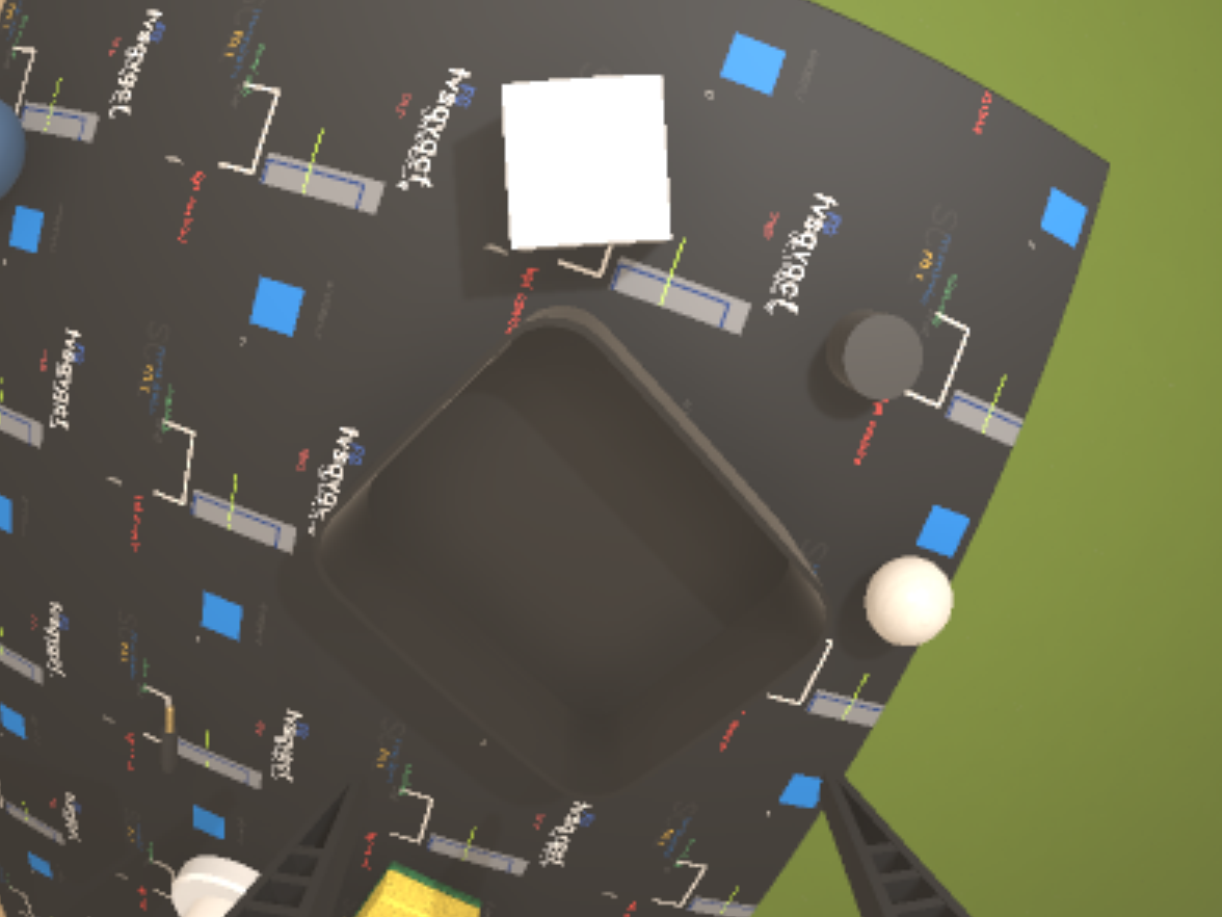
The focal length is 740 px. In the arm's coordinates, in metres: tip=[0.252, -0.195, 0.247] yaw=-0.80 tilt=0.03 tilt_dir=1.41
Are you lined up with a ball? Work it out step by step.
Ball: at (908, 600)
Going straight down, the gripper lands at: (599, 517)
Offset right in the picture: about 0.130 m
Offset up in the picture: about -0.027 m
Picture right, in the arm's axes = (cos(yaw), sin(yaw)) = (cos(-0.80), sin(-0.80)) = (0.697, -0.717)
Picture up, in the arm's axes = (-sin(yaw), cos(yaw)) = (0.717, 0.697)
Move = offset right * picture right + offset up * picture up = 0.130 * (0.697, -0.717) + (-0.027) * (0.717, 0.697) = (0.071, -0.112) m
New position = tip + move = (0.252, -0.195) + (0.071, -0.112) = (0.323, -0.307) m
Length of the move = sqrt(0.071^2 + (-0.112)^2) = 0.133 m
Lined up (within 0.02 m)? 0.133 >= 0.02, so no
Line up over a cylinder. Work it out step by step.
Cylinder: at (874, 354)
Going straight down, the gripper lands at: (599, 517)
Offset right in the picture: about 0.108 m
Offset up in the picture: about 0.074 m
Picture right, in the arm's axes = (cos(yaw), sin(yaw)) = (cos(-0.80), sin(-0.80)) = (0.697, -0.717)
Picture up, in the arm's axes = (-sin(yaw), cos(yaw)) = (0.717, 0.697)
Move = offset right * picture right + offset up * picture up = 0.108 * (0.697, -0.717) + 0.074 * (0.717, 0.697) = (0.128, -0.026) m
New position = tip + move = (0.252, -0.195) + (0.128, -0.026) = (0.380, -0.221) m
Length of the move = sqrt(0.128^2 + (-0.026)^2) = 0.131 m
Lined up already (within 0.02 m)? 0.131 >= 0.02, so no
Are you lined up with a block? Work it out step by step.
Block: at (587, 163)
Going straight down, the gripper lands at: (599, 517)
Offset right in the picture: about -0.003 m
Offset up in the picture: about 0.140 m
Picture right, in the arm's axes = (cos(yaw), sin(yaw)) = (cos(-0.80), sin(-0.80)) = (0.697, -0.717)
Picture up, in the arm's axes = (-sin(yaw), cos(yaw)) = (0.717, 0.697)
Move = offset right * picture right + offset up * picture up = -0.003 * (0.697, -0.717) + 0.140 * (0.717, 0.697) = (0.098, 0.100) m
New position = tip + move = (0.252, -0.195) + (0.098, 0.100) = (0.350, -0.095) m
Length of the move = sqrt(0.098^2 + 0.100^2) = 0.140 m
Lined up (within 0.02 m)? 0.140 >= 0.02, so no
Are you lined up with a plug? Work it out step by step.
Plug: at (169, 743)
Going straight down, the gripper lands at: (599, 517)
Offset right in the picture: about -0.241 m
Offset up in the picture: about -0.138 m
Picture right, in the arm's axes = (cos(yaw), sin(yaw)) = (cos(-0.80), sin(-0.80)) = (0.697, -0.717)
Picture up, in the arm's axes = (-sin(yaw), cos(yaw)) = (0.717, 0.697)
Move = offset right * picture right + offset up * picture up = -0.241 * (0.697, -0.717) + (-0.138) * (0.717, 0.697) = (-0.267, 0.077) m
New position = tip + move = (0.252, -0.195) + (-0.267, 0.077) = (-0.015, -0.118) m
Length of the move = sqrt((-0.267)^2 + 0.077^2) = 0.278 m
Lined up (within 0.02 m)? 0.278 >= 0.02, so no
